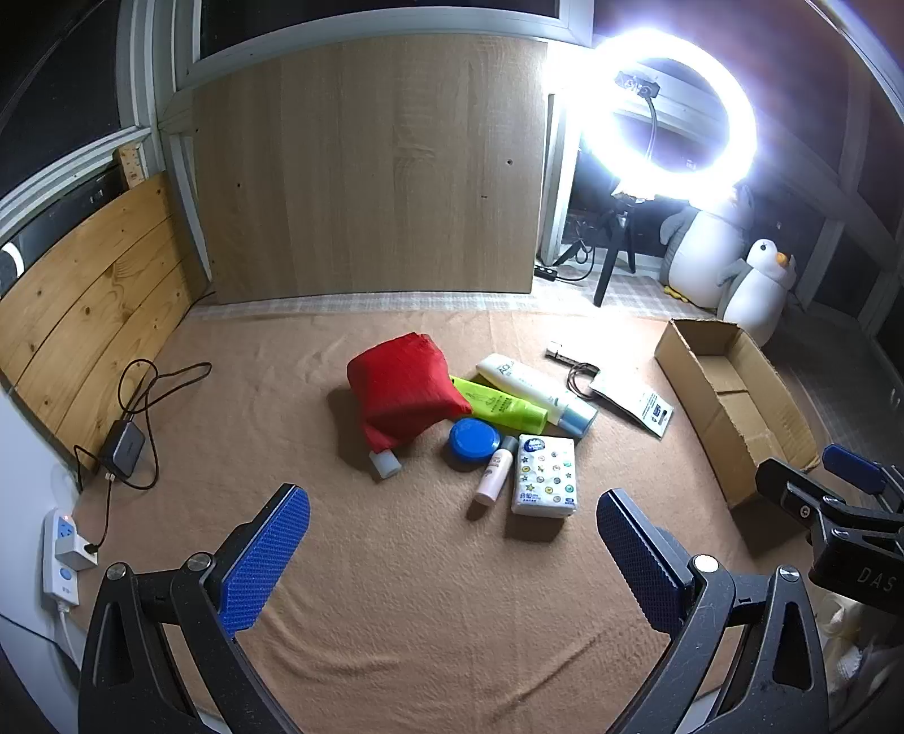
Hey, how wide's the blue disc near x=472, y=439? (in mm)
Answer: 47 mm
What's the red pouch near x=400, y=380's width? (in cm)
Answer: 9.3 cm
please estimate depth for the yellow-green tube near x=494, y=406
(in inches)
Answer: 13.9 in
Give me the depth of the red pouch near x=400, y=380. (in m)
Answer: 0.335 m
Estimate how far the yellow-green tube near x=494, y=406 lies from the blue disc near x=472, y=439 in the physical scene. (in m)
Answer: 0.045 m
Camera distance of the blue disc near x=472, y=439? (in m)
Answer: 0.331 m
